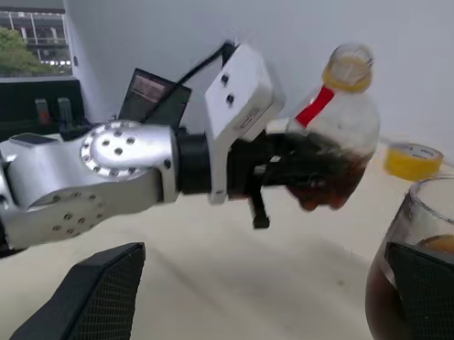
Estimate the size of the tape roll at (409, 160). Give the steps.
True size ≈ 8.5 cm
Edges: (386, 155), (438, 168)
Size in the image = √((438 - 386)² + (168 - 155)²) = 54 px
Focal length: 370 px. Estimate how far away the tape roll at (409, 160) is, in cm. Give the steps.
Depth = focal length · true size / size in the image = 370 · 8.5 / 54 = 58.2 cm
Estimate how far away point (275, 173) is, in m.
0.283
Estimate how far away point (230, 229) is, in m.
0.452
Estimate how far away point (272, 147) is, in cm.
27.4
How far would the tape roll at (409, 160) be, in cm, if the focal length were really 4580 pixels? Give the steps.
Depth = focal length · true size / size in the image = 4580 · 8.5 / 54 = 720.9 cm
